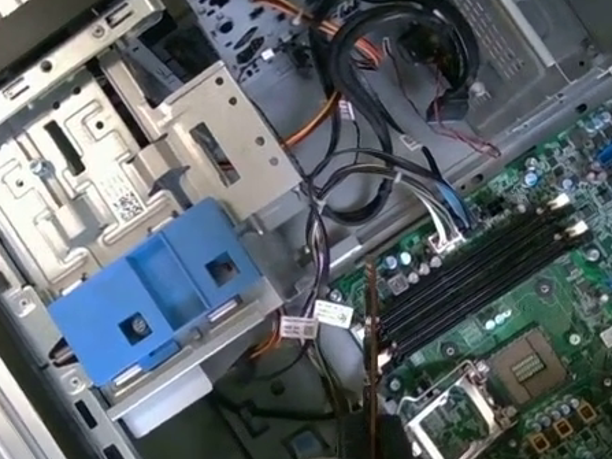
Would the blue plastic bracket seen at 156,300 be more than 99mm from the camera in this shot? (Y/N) Y
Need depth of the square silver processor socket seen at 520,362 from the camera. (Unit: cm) around 35.1cm
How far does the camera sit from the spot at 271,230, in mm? around 342mm
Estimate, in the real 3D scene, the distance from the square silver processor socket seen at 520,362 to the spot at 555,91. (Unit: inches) around 7.4in
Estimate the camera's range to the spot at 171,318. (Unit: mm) around 217mm
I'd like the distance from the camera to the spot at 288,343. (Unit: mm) around 365mm
